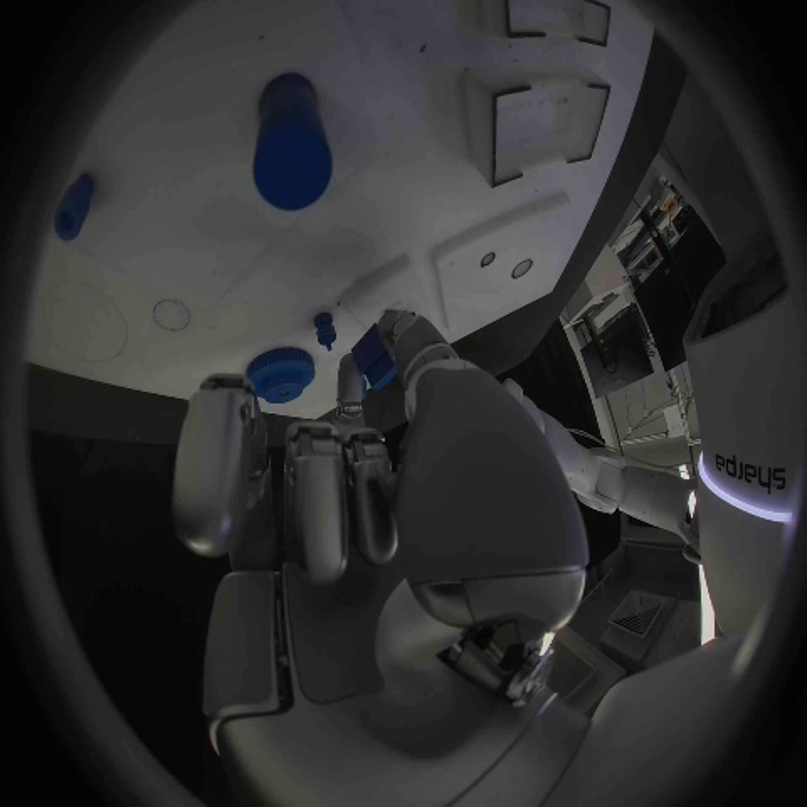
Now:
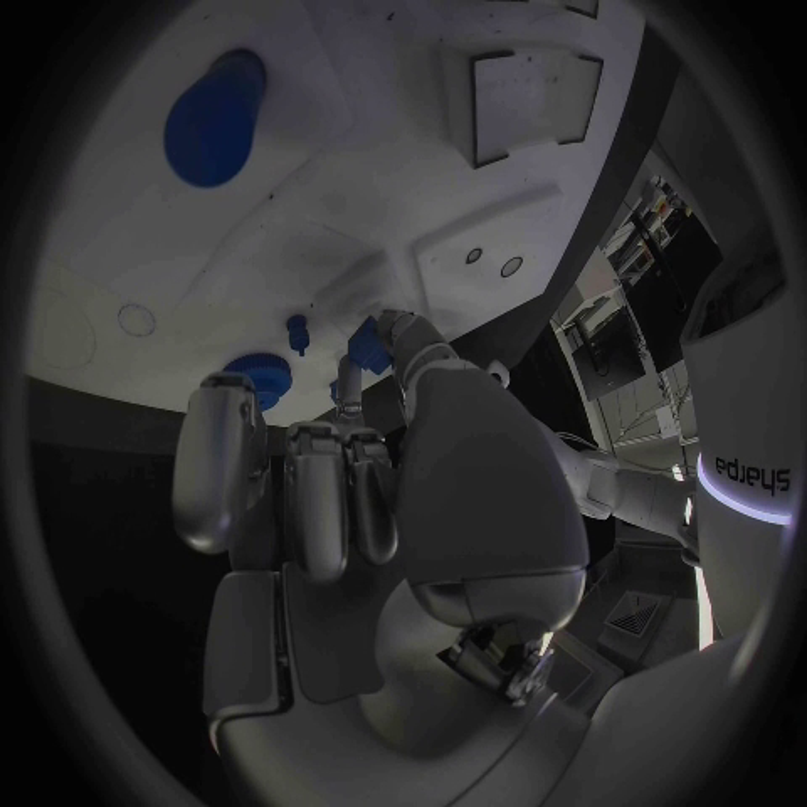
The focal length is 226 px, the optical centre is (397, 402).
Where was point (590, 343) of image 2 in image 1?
[599, 340]
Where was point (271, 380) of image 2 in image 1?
[296, 373]
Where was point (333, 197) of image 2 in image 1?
[365, 207]
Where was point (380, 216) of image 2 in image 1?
[405, 224]
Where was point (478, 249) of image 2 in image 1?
[491, 253]
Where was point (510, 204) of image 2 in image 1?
[522, 213]
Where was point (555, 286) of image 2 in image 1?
[563, 286]
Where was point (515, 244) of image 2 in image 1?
[526, 248]
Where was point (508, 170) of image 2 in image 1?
[521, 184]
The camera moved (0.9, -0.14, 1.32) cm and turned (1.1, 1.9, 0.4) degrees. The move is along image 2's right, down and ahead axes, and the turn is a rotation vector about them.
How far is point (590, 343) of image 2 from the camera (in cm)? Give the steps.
Match in image 1: (599, 340)
Lens distortion: too large to triangulate
Depth by eye ≈ 126.3 cm
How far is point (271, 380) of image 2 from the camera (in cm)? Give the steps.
Match in image 1: (296, 373)
Lens distortion: too large to triangulate
Depth by eye ≈ 16.3 cm
